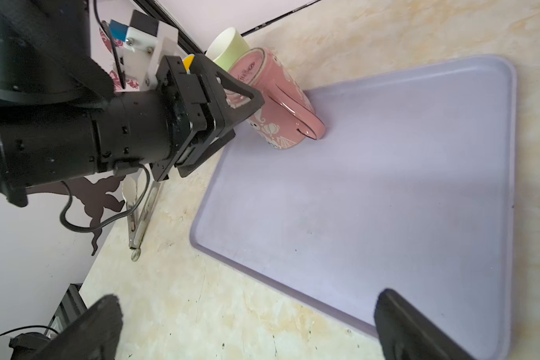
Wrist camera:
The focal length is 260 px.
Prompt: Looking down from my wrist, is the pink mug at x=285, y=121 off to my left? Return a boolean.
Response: false

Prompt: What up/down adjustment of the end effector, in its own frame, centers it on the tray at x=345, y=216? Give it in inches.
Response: 3.8 inches down

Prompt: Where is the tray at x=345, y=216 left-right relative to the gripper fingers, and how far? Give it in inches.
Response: 4.2 inches to the right

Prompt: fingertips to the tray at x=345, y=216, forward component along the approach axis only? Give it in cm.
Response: 17.4 centimeters

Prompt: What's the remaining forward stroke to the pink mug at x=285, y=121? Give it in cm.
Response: 28.1 centimeters

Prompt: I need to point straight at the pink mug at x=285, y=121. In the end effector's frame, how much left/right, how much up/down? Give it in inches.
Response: 1.9 inches to the right, 1.2 inches down

